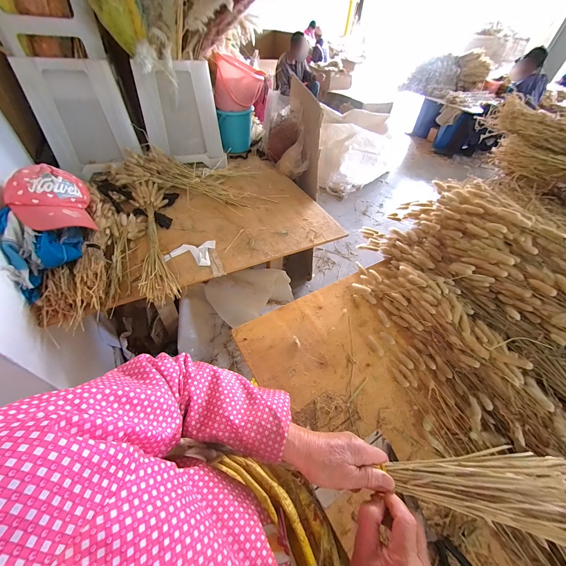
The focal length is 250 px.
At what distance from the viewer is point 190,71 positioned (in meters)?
0.882

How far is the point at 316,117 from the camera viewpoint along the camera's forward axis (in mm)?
857

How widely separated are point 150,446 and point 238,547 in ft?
0.424

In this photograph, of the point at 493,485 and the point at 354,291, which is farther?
the point at 354,291

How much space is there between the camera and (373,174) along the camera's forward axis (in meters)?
2.310

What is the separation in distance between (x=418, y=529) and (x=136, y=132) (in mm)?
1279

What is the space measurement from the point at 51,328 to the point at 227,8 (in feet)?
3.699

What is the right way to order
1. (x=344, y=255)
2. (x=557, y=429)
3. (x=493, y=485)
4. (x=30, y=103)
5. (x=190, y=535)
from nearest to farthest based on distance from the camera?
(x=190, y=535)
(x=493, y=485)
(x=557, y=429)
(x=30, y=103)
(x=344, y=255)

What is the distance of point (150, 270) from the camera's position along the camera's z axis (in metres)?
0.650

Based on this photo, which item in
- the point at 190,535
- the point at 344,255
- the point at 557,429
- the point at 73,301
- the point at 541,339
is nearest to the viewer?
the point at 190,535

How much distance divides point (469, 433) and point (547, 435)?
110mm

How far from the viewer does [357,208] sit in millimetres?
2081

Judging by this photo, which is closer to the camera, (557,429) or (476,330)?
(557,429)

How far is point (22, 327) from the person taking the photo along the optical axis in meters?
0.537

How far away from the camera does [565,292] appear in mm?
473

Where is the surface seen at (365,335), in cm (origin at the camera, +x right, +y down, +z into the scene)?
(20.1, 12.8, 60.3)

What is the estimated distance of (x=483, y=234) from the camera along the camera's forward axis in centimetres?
59.1

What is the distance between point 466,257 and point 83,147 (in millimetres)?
1307

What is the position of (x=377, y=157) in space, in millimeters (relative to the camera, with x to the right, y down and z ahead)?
(826, -1097, 2154)

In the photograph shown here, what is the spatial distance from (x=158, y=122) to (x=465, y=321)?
1.189 metres

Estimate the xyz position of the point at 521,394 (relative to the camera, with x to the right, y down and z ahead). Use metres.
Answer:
(0.428, 0.199, 0.443)

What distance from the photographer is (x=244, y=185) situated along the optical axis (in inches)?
42.17

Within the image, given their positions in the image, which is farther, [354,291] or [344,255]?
[344,255]
